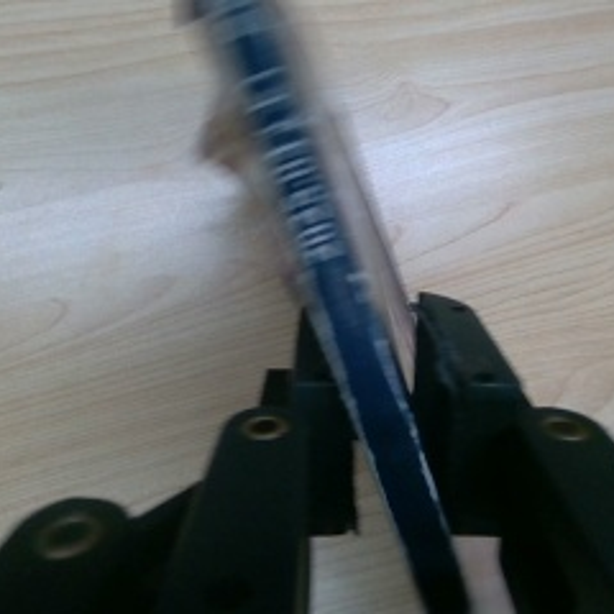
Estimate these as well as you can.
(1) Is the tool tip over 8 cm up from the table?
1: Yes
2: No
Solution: 1
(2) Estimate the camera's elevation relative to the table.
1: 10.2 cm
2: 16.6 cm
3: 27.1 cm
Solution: 3
